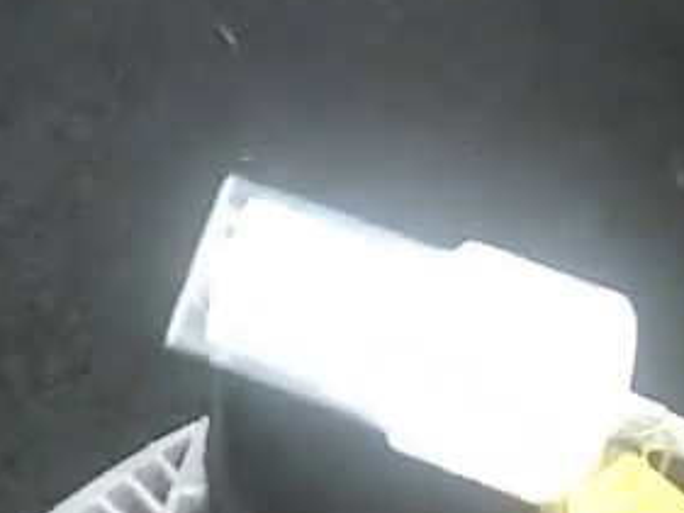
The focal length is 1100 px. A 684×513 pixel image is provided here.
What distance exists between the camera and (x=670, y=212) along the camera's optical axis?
0.132 metres

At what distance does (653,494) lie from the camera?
117 millimetres

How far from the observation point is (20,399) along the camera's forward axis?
132mm

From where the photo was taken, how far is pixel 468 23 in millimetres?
127

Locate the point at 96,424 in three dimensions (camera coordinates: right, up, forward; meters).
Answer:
(-0.030, -0.020, 0.133)

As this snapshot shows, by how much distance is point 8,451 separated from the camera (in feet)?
0.435

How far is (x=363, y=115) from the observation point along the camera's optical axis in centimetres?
12.8

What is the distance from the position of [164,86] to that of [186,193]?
0.012 m

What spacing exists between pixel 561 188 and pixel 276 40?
3.7cm

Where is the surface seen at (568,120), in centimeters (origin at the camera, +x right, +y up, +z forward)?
(2.6, 1.6, 13.0)

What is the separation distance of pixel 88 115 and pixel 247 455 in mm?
43

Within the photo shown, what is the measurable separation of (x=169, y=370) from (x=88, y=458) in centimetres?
1.5

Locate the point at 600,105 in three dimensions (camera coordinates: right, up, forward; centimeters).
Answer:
(3.0, 1.7, 12.9)

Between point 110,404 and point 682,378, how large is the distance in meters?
0.070

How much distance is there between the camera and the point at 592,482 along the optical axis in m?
0.120

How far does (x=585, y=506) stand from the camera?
0.116 m

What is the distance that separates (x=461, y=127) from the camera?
0.424ft
